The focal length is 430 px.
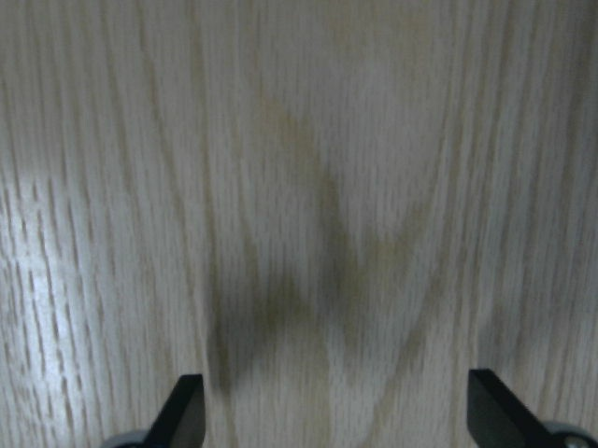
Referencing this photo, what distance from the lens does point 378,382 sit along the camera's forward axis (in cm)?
17.9

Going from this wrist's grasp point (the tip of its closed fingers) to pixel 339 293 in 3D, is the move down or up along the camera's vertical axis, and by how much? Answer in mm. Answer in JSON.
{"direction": "up", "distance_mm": 31}

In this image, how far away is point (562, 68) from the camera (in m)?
0.160

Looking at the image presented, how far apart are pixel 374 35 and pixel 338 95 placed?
0.024 m

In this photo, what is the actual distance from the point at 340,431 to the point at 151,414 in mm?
78

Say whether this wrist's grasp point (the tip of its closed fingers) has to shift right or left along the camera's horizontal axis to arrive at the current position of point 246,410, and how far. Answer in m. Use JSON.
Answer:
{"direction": "left", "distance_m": 0.034}

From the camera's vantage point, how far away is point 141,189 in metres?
0.161

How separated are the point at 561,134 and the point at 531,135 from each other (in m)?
0.012

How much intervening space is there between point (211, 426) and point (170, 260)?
71 mm

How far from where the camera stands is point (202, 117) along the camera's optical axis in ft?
0.518

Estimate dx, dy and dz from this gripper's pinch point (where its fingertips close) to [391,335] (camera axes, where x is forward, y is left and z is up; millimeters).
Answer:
(15, -24, 13)

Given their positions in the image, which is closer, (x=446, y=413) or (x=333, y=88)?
(x=333, y=88)

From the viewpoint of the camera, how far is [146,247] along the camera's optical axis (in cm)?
16.5

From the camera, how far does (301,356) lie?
175mm

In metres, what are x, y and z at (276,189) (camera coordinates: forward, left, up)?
(0.164, 0.009, 0.013)

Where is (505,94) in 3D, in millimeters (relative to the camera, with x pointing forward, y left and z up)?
(161, -77, 49)

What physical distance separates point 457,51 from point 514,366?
12.8cm

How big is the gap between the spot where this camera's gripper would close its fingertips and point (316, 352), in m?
0.017

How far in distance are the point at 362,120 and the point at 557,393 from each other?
5.57 inches

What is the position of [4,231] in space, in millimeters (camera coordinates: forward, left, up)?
(161, 111, -2)

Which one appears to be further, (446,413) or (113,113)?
(446,413)

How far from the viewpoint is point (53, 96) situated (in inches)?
6.08

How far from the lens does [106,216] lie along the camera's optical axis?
0.533ft

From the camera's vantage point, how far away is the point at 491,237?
17.0cm
